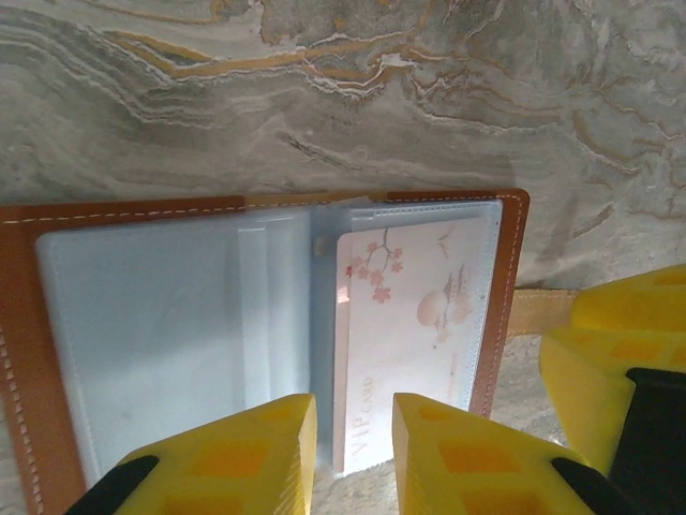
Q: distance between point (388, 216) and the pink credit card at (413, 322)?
1.5 inches
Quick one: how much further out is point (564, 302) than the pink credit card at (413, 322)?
1.8 inches
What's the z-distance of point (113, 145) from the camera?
3.8 inches
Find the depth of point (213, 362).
4.3 inches
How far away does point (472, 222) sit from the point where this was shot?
5.3 inches
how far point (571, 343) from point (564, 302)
3.0 inches
